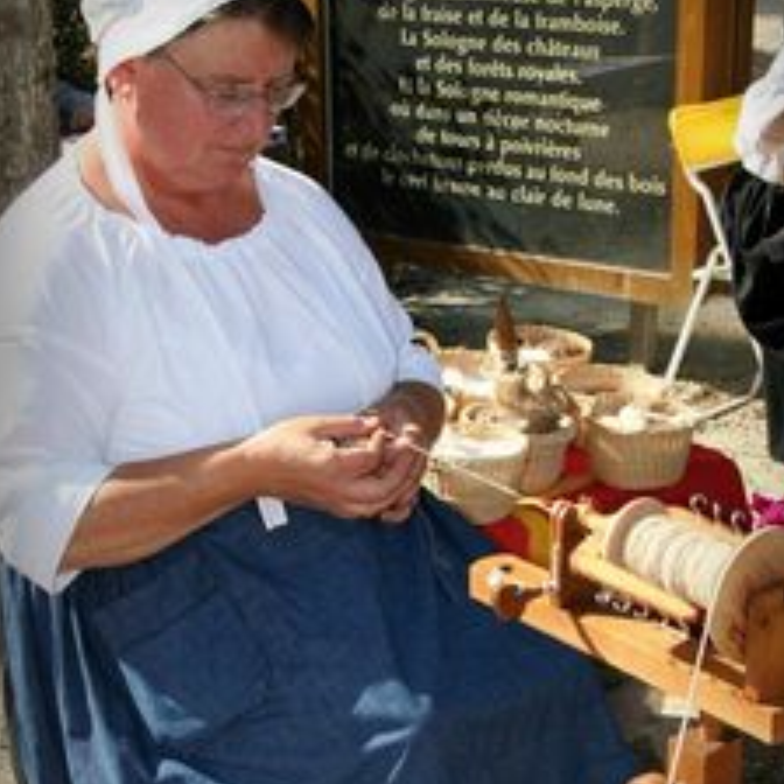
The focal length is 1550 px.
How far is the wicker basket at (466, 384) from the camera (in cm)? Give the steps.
Edges: (443, 348), (456, 415)
True size ≈ 14.2 cm
Size in the image = √((456 - 443)² + (415 - 348)²) = 68 px
Distance = focal length · true size / size in the image = 1550 · 14.2 / 68 = 323.7 cm
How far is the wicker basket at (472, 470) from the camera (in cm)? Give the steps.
Edges: (427, 476), (523, 475)
True size ≈ 16.9 cm
Size in the image = √((523 - 427)² + (476 - 475)²) = 96 px
Distance = focal length · true size / size in the image = 1550 · 16.9 / 96 = 272.9 cm
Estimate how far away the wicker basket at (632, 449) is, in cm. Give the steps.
Edges: (583, 439), (693, 439)
True size ≈ 20.4 cm
Size in the image = 693 - 583 = 110 px
Distance = focal length · true size / size in the image = 1550 · 20.4 / 110 = 287.5 cm
